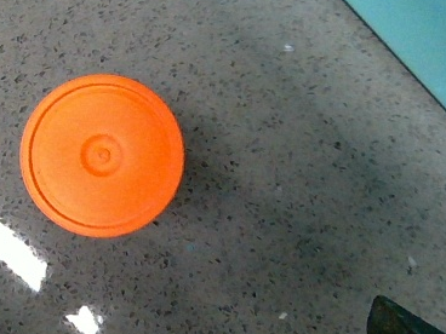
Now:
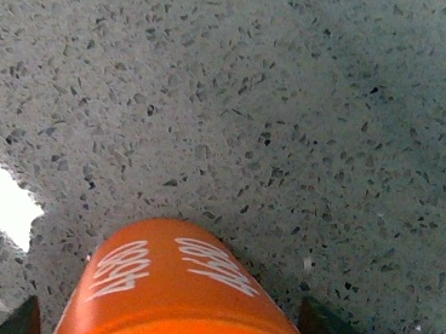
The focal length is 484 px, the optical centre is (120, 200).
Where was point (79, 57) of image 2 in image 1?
[58, 29]
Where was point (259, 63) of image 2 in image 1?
[166, 29]
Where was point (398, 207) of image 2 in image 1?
[257, 111]
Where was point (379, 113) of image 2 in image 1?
[241, 55]
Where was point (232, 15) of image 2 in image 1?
[149, 1]
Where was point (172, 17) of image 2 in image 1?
[113, 5]
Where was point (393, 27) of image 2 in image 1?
[244, 5]
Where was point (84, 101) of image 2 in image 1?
[61, 55]
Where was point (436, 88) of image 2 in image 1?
[273, 39]
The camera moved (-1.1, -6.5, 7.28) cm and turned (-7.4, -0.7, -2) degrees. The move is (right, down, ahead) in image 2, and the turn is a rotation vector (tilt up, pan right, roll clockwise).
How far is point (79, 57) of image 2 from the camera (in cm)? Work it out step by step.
Match in image 1: (58, 29)
Lens distortion: small
Corrected for the turn = (58, 29) rotated by (7.4, 0.7, 2) degrees = (68, -47)
Parallax in y = -47 - 57 = -104 px
Pixels from centre = -47 - 200 = -247 px
Depth = (focal length * move down - pixels from centre * move ahead) / parallax = (484 * (-6.5) - (-247) * 7.28) / (-104) = (-3146 - (-1798.16)) / (-104) = -1347.84 / (-104) = 13.0 cm
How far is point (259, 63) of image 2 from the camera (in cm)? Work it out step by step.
Match in image 1: (166, 29)
Lens distortion: small
Corrected for the turn = (166, 29) rotated by (7.4, 0.7, 2) degrees = (182, -43)
Parallax in y = -43 - 63 = -106 px
Pixels from centre = -43 - 200 = -243 px
Depth = (focal length * move down - pixels from centre * move ahead) / parallax = (484 * (-6.5) - (-243) * 7.28) / (-106) = (-3146 - (-1769.04)) / (-106) = -1376.96 / (-106) = 13.0 cm
